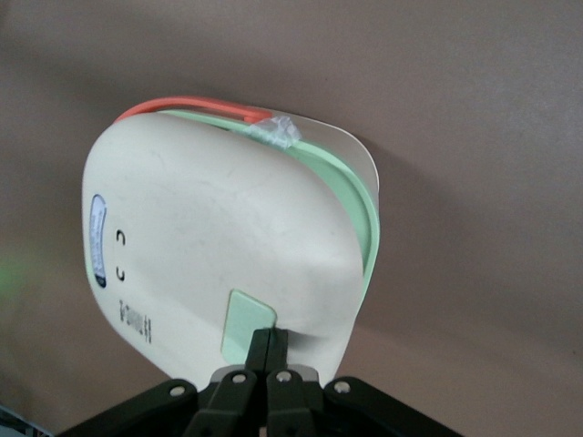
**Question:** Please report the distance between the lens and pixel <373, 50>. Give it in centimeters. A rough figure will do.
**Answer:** Approximately 31 cm

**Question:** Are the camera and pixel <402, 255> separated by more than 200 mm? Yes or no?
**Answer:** Yes

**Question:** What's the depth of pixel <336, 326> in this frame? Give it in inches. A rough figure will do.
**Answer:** Approximately 6 in

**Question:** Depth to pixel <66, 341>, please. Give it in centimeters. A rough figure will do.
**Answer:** Approximately 56 cm

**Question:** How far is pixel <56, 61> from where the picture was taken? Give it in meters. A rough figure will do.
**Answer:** Approximately 0.40 m

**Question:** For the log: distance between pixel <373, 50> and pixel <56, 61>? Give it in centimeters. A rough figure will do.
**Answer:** Approximately 36 cm

